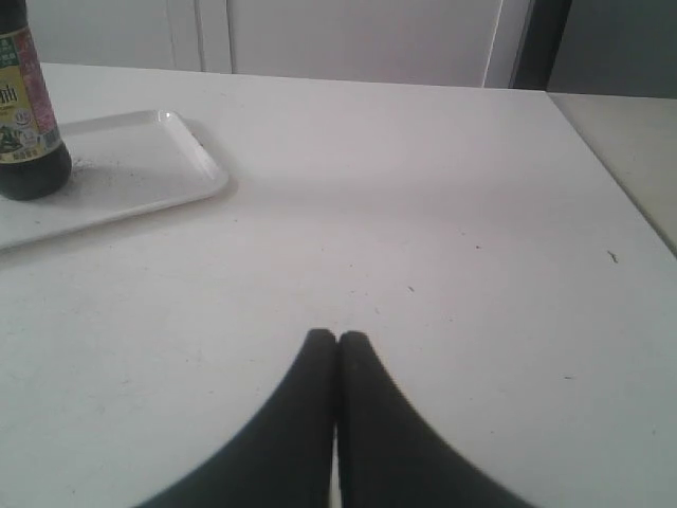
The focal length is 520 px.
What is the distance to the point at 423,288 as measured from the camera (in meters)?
0.374

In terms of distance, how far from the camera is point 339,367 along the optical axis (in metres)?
0.097

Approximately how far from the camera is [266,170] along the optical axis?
0.501 meters

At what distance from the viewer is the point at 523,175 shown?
515 mm

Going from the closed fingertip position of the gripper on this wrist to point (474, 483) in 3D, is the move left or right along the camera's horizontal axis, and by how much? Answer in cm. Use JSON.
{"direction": "right", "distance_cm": 1.7}

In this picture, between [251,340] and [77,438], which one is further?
[251,340]

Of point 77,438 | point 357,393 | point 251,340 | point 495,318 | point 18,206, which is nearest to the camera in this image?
point 357,393

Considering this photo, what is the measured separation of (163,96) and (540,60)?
29.66 inches

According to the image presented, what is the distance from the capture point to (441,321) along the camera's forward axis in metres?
0.349

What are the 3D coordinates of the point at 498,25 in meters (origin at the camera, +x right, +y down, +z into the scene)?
(0.323, -0.410, 1.047)

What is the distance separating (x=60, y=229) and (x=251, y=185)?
0.158m

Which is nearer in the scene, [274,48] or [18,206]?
[18,206]

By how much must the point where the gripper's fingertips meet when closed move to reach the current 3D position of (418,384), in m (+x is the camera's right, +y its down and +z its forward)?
(0.049, 0.058, 0.187)

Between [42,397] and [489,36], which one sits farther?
[489,36]

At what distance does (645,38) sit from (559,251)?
74.3 cm

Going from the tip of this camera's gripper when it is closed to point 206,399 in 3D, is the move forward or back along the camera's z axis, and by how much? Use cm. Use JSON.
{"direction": "forward", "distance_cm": 17.3}

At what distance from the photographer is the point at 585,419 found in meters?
0.293

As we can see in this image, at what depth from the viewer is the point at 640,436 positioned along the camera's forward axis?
0.286 meters

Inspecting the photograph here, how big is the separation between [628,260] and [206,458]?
1.117ft

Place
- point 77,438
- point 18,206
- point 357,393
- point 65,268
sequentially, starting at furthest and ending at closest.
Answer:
point 18,206, point 65,268, point 77,438, point 357,393

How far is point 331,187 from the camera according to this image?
48.0 centimetres

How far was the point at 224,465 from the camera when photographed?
0.067 m

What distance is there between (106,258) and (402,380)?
0.765ft

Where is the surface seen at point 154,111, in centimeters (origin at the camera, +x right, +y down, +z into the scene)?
(-20.0, -13.2, 57.7)

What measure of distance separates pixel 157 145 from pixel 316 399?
493 mm

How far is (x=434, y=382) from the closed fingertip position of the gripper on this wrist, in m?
0.205

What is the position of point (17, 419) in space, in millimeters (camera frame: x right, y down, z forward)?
(-169, 99, 279)
